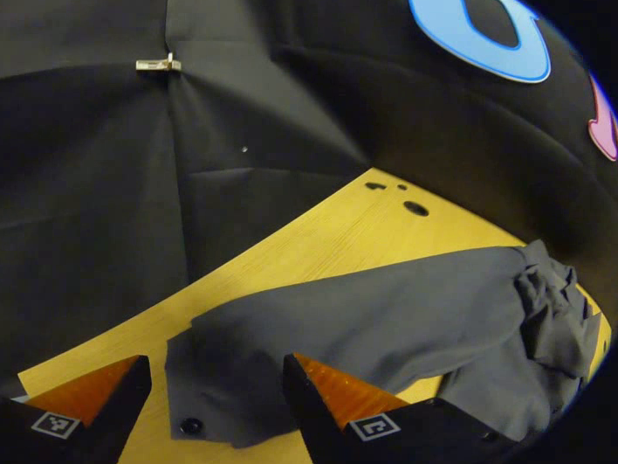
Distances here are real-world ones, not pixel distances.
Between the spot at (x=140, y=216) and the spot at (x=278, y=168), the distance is 32 centimeters.
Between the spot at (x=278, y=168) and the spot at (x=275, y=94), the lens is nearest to the spot at (x=275, y=94).
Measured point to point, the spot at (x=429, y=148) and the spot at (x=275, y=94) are 34 centimeters apart.
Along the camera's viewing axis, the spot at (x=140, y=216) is 50 centimeters out.
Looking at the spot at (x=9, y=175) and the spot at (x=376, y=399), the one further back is the spot at (x=9, y=175).
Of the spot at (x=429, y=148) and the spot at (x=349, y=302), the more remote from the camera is the spot at (x=429, y=148).
